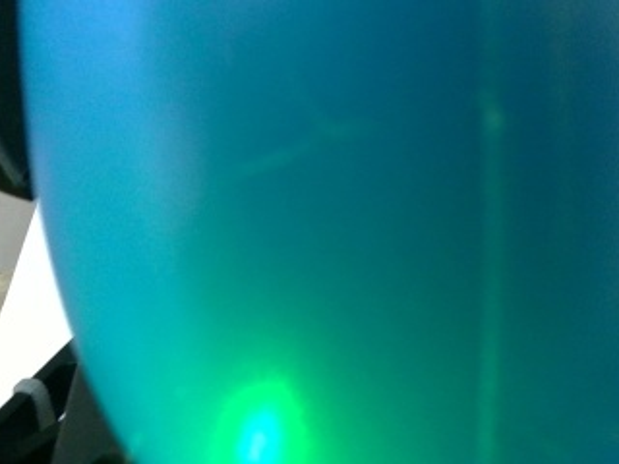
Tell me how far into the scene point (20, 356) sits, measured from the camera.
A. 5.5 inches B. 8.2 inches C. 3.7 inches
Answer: B
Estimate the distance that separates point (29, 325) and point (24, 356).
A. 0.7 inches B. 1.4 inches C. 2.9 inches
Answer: A
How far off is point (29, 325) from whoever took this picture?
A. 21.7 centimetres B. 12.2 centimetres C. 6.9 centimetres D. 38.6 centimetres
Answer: A
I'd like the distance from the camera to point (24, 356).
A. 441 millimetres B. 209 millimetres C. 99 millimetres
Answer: B
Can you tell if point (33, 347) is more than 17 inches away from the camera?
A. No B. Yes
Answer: A
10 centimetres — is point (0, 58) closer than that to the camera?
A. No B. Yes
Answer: B
